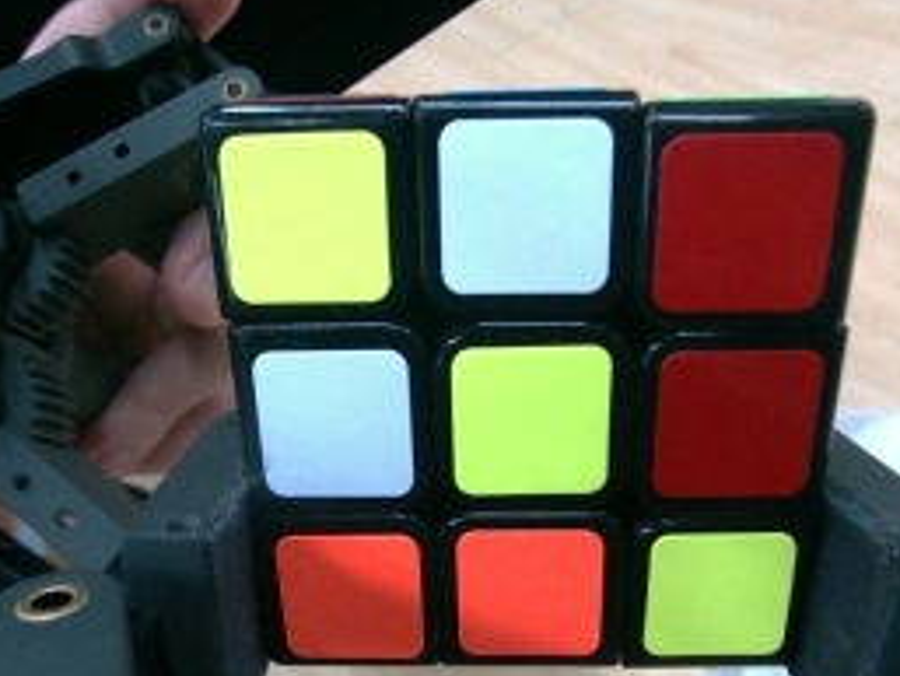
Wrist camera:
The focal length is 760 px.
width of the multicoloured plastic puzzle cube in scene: 0.06 m
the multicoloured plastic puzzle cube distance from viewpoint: 0.07 m
